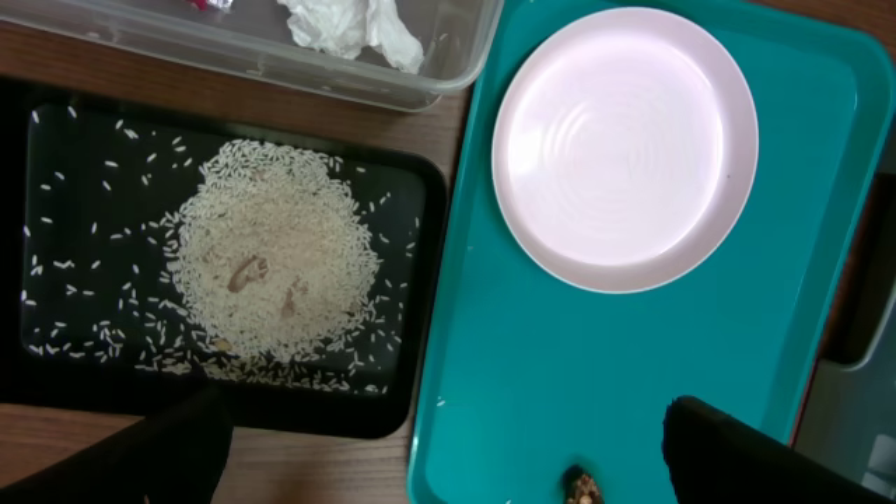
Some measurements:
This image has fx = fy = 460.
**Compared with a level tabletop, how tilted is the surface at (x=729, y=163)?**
roughly 36 deg

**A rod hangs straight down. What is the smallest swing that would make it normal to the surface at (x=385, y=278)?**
roughly 0 deg

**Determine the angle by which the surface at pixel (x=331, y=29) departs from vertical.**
roughly 58 deg

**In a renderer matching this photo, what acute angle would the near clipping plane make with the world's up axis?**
roughly 78 deg

